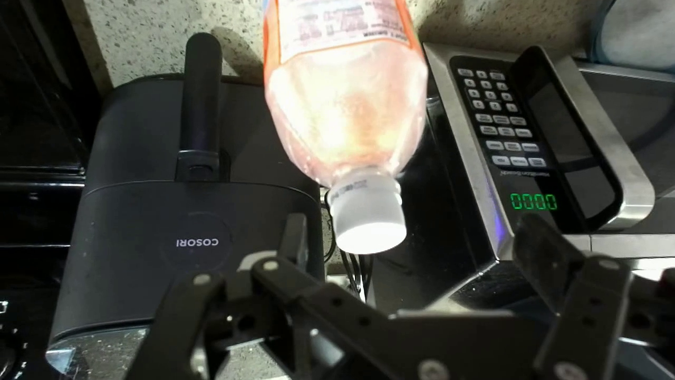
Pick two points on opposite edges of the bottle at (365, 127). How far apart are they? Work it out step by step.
True span ≈ 7.4 cm
Edge pixels: (275, 127), (424, 127)
Apparent span = 424 - 275 = 149 px
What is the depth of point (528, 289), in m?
0.359
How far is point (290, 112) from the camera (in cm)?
17.8
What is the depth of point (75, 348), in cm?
31.9
